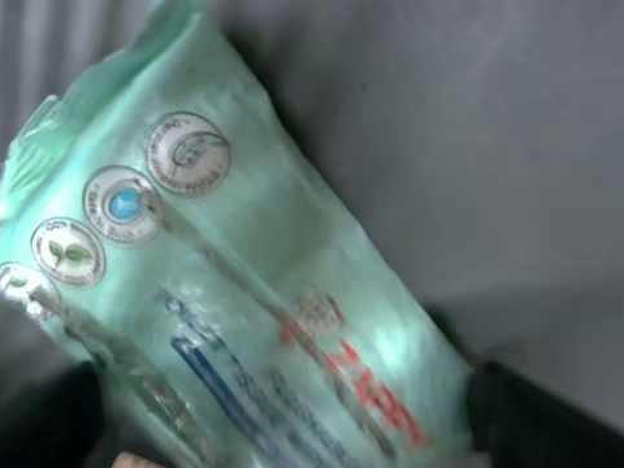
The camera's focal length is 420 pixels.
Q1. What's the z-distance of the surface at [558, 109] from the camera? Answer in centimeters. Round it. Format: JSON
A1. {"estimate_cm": 9}

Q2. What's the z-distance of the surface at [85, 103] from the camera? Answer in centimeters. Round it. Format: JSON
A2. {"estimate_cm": 7}

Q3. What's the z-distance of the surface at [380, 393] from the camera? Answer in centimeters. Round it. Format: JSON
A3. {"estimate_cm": 9}

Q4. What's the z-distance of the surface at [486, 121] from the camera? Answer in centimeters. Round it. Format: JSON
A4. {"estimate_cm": 9}

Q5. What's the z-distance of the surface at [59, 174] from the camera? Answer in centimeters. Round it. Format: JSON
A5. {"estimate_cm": 7}

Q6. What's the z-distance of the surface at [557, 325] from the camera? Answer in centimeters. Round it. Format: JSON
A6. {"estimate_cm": 11}

